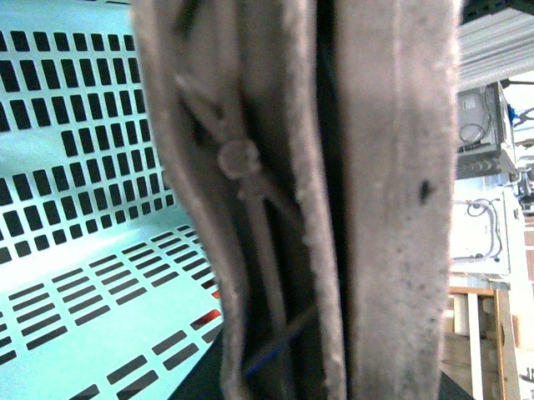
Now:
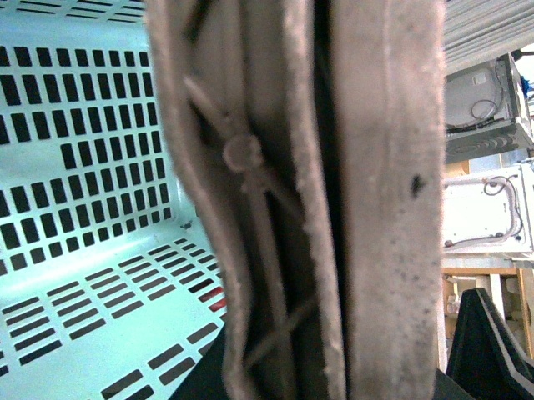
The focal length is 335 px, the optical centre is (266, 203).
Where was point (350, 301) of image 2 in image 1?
on the gripper
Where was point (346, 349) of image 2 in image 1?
on the gripper
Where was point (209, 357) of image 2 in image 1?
on the gripper
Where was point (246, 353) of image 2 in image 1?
on the gripper
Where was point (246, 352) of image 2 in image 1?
on the gripper
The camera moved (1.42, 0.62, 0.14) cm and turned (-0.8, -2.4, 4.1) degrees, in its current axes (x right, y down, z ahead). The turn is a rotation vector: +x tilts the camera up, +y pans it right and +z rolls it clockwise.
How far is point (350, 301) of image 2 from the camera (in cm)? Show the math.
Same point in image 1: it moves with the camera, so can't triangulate
Depth ≈ 5.6 cm
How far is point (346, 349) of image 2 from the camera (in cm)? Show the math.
Same point in image 1: it moves with the camera, so can't triangulate
Depth ≈ 5.8 cm
